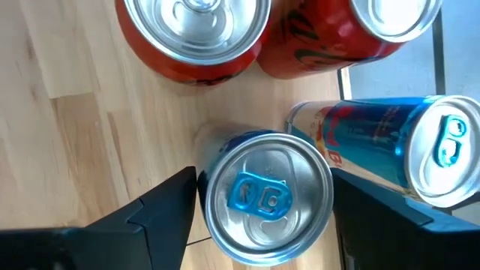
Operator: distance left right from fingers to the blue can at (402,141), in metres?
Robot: right by 0.06 metres
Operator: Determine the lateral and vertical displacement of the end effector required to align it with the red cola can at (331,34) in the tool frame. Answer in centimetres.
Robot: right by 3 centimetres / up by 6 centimetres
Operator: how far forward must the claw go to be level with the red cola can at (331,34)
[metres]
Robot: approximately 0.03 metres
